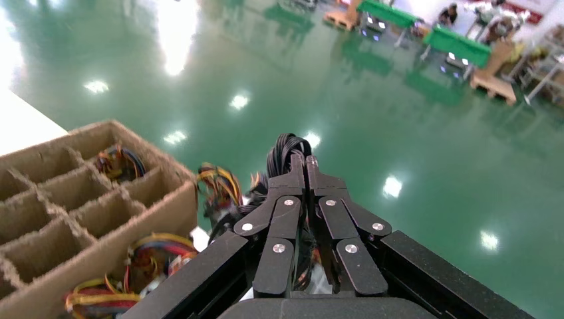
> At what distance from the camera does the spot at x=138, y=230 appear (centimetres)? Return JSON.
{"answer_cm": 48.4}
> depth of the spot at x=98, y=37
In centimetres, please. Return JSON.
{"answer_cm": 313.0}
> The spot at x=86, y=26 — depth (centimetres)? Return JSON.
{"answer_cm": 325.5}
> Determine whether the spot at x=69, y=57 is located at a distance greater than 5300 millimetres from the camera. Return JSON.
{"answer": false}
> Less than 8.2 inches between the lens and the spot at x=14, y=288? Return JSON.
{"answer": false}
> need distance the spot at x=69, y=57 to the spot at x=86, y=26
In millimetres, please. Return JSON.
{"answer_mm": 785}
